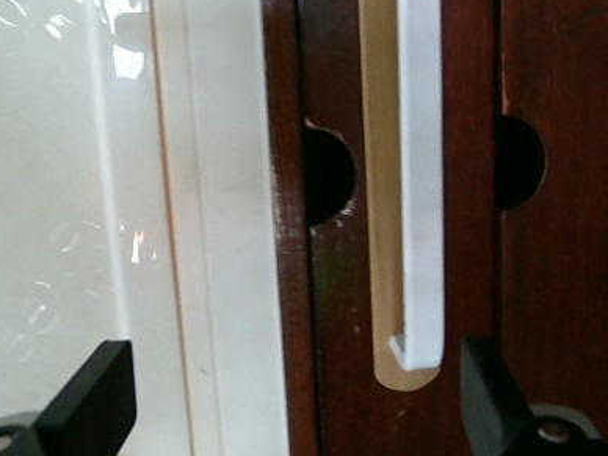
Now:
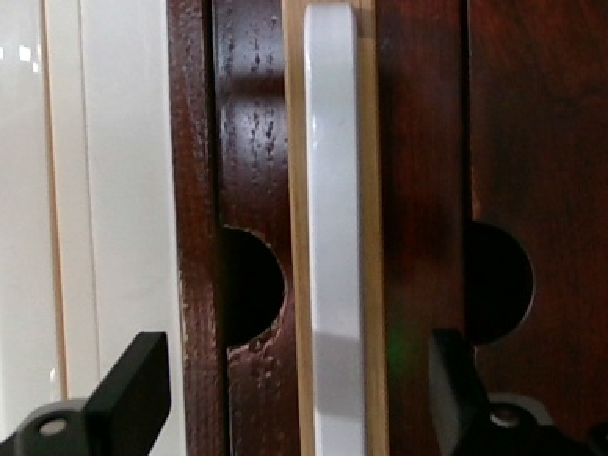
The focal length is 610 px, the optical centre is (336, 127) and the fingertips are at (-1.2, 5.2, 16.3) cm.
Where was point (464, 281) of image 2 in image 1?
[494, 163]
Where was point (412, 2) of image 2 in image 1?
out of view
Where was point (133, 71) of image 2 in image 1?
out of view
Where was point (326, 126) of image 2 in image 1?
[415, 51]
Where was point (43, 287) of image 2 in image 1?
[153, 186]
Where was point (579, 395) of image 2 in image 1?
[576, 244]
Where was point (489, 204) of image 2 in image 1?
[515, 101]
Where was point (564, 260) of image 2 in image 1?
[568, 143]
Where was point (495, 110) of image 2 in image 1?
[520, 28]
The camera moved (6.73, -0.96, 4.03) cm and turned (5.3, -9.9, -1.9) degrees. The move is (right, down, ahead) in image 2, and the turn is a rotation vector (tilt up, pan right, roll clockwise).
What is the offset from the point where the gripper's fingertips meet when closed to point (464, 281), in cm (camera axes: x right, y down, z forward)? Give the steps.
In image 1: (494, 163)
Lens distortion: small
Without the rotation = (494, 163) rotated by (-5.3, 9.9, 1.9) degrees = (613, 232)
Parallax in x = 613 - 464 = 149 px
Pixels from centre = 613 - 336 = 277 px
Depth = (focal length * move right - pixels from centre * move ahead) / parallax = (610 * 6.73 - 277 * 4.03) / 149 = (4105.3 - 1116.31) / 149 = 2988.99 / 149 = 20.1 cm
Right of the camera = (x - centre x) * depth / focal length = (464 - 336) * 20.1 / 610 = 4.2 cm
Down from the camera = (y - centre y) * depth / focal length = (281 - 127) * 20.1 / 610 = 5.1 cm
From the fingertips = (right, down, depth) - fingertips = (4.2, 5.1, 20.1) - (-1.2, 5.2, 16.3) = (5.4, -0.1, 3.8) cm
If I closed now, would that point be between the fingertips? no
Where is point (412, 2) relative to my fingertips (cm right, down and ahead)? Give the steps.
In image 1: out of view, so can't triangulate
Estimated depth ~ 19.3 cm
Right of the camera = (x - centre x) * depth / focal length = (412 - 336) * 19.3 / 610 = 2.4 cm
Down from the camera = (y - centre y) * depth / focal length = (2 - 127) * 19.3 / 610 = -4.0 cm
From the fingertips = (right, down, depth) - fingertips = (2.4, -4.0, 19.3) - (-1.2, 5.2, 16.3) = (3.6, -9.2, 3.0) cm
If I closed now, would that point be between the fingertips? no
